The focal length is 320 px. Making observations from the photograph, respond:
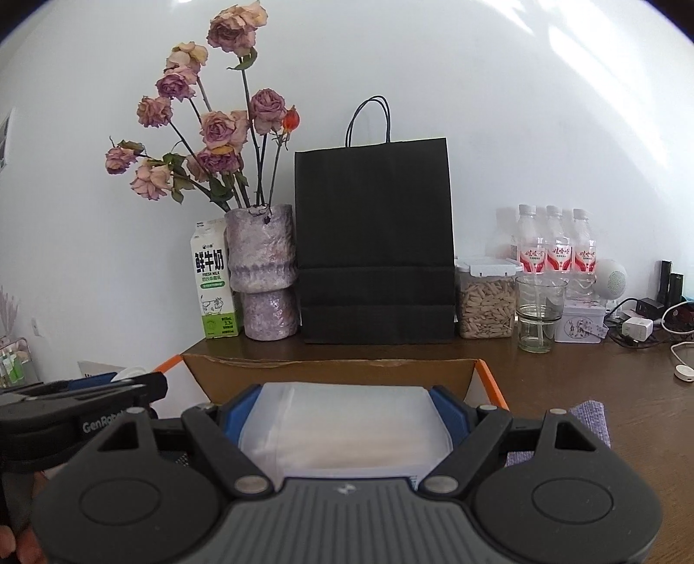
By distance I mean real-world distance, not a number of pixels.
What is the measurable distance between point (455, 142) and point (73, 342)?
4.415ft

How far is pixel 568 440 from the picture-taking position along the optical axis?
0.07 metres

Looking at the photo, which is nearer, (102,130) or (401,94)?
(401,94)

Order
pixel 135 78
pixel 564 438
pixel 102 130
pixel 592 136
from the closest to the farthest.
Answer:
pixel 564 438 → pixel 592 136 → pixel 135 78 → pixel 102 130

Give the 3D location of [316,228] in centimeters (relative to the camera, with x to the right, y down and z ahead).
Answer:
(-5.0, -13.7, 51.0)

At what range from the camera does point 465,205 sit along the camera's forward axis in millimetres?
552

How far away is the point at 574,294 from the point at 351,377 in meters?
0.47

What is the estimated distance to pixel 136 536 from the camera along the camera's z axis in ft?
0.11

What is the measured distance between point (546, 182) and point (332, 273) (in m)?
0.45

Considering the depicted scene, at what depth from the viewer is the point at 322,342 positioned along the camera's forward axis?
1.809ft

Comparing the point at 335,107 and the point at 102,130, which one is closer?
the point at 335,107

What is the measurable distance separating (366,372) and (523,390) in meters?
0.20

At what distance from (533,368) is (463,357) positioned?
0.11 meters

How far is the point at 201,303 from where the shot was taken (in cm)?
59.3

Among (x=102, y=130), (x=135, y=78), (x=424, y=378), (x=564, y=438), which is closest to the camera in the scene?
(x=564, y=438)

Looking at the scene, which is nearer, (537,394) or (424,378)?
(424,378)

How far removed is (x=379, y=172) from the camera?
0.47 meters

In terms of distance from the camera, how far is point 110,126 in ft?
2.03

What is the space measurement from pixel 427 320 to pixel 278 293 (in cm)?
26.1

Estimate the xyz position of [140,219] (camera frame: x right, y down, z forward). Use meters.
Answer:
(-0.535, -0.241, 0.683)

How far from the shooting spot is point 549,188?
1.657 feet

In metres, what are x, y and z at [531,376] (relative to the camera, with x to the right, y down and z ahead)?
(0.243, 0.083, 0.373)

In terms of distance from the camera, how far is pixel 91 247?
29.18 inches
